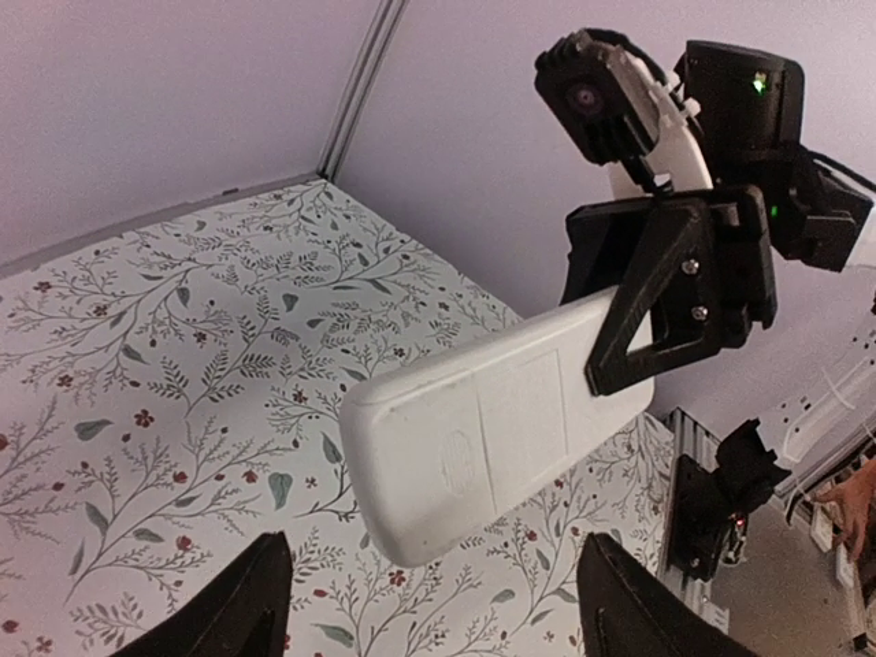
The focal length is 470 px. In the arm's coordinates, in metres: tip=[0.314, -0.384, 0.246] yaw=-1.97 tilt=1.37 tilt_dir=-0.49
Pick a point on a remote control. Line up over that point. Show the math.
Remote control: pixel (479, 424)
Going straight down, the gripper lands: below the picture
Gap right in the picture ≈ 0.011 m
Gap up in the picture ≈ 0.039 m
Picture right, in the arm's axes = (cos(yaw), sin(yaw)) = (cos(-1.97), sin(-1.97)) = (-0.389, -0.921)
Picture up, in the arm's axes = (-sin(yaw), cos(yaw)) = (0.921, -0.389)
Move = gap right × picture right + gap up × picture up = 0.011 × (-0.389, -0.921) + 0.039 × (0.921, -0.389) = (0.032, -0.025) m
New position = tip + move = (0.314, -0.384) + (0.032, -0.025) = (0.346, -0.409) m
Length of the move = √(0.032² + (-0.025)²) = 0.041 m
Lined up to begin with (within 0.02 m)? 0.041 ≥ 0.02, so no
